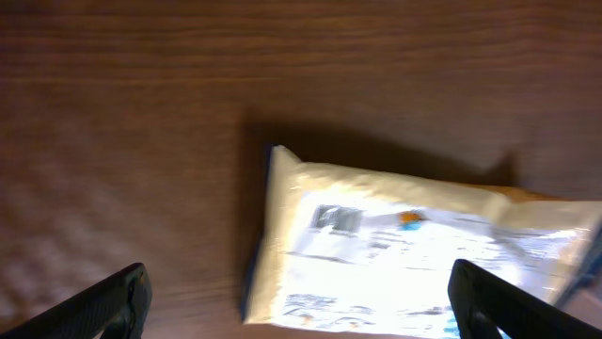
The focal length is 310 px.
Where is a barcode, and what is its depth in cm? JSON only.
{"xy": [335, 217], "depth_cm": 17.3}
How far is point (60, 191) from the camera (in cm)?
18.6
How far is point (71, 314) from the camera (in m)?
0.064
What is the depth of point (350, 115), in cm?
18.9
